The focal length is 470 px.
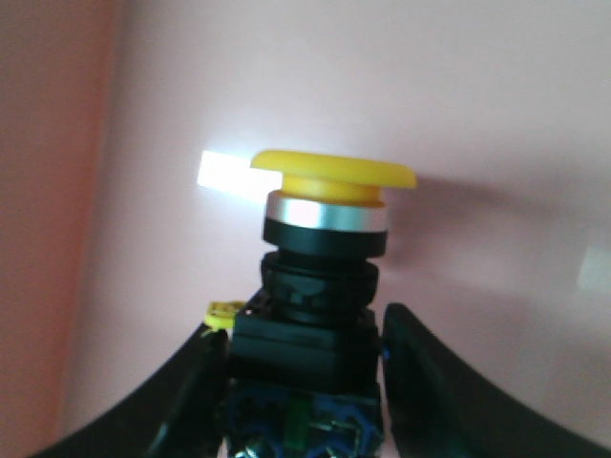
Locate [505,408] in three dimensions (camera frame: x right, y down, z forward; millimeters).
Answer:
(31, 29, 72)

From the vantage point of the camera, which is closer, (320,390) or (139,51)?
(320,390)

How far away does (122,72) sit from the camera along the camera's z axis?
17.3 centimetres

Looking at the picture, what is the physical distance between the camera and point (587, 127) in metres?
0.153

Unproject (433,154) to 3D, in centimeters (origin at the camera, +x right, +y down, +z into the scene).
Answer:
(4.5, -2.2, 16.0)

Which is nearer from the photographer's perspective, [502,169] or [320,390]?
[320,390]

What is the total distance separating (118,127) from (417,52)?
110mm

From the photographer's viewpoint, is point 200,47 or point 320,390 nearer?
point 320,390

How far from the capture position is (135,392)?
0.253 ft

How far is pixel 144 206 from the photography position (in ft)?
0.580

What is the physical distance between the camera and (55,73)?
14.8cm

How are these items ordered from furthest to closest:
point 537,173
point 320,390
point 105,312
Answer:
point 105,312
point 537,173
point 320,390

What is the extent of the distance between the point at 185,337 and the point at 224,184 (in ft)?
0.197

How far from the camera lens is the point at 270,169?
10.1 cm

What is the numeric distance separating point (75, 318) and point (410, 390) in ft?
0.470

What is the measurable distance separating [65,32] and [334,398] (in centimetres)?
13.5

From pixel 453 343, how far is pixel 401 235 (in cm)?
4.1

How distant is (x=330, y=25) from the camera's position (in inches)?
6.36

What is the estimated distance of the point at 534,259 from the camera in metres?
0.158

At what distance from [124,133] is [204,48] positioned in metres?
0.043

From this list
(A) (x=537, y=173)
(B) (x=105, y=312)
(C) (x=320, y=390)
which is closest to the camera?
(C) (x=320, y=390)

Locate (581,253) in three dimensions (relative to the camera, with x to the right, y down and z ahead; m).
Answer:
(0.092, 0.012, 0.156)

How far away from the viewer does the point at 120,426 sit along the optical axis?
0.222ft
